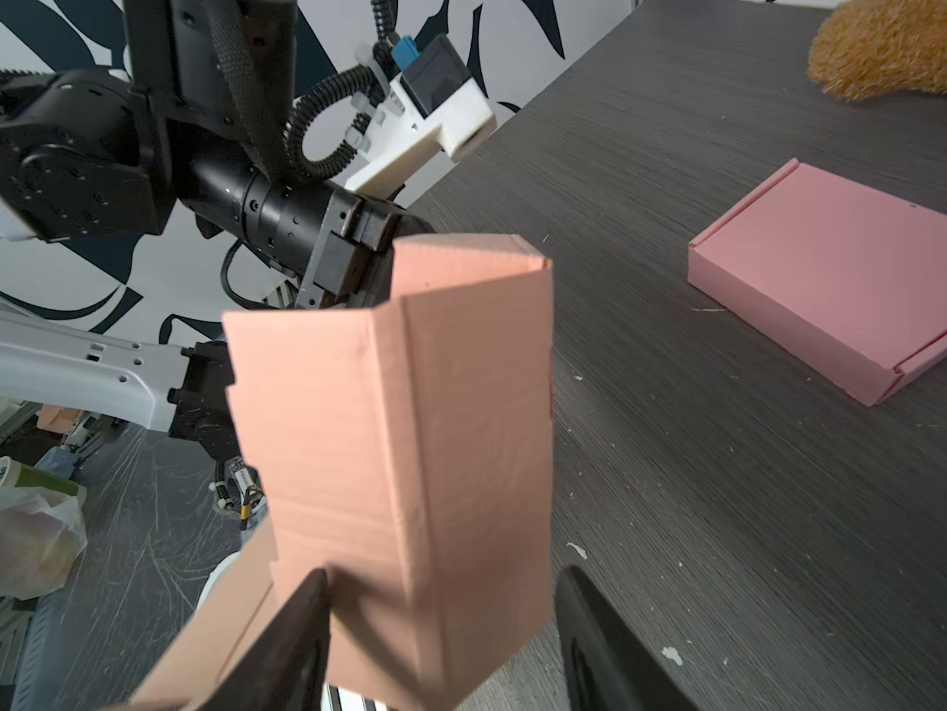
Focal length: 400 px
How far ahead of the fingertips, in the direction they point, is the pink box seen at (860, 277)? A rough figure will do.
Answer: Looks like 0.19 meters.
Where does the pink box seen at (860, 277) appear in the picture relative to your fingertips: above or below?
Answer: In the picture, the pink box seen at (860, 277) is above the fingertips.
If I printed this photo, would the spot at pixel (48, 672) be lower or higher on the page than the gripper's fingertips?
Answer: The spot at pixel (48, 672) is lower in the photo.
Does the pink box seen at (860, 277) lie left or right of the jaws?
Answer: For the pink box seen at (860, 277), it's right.
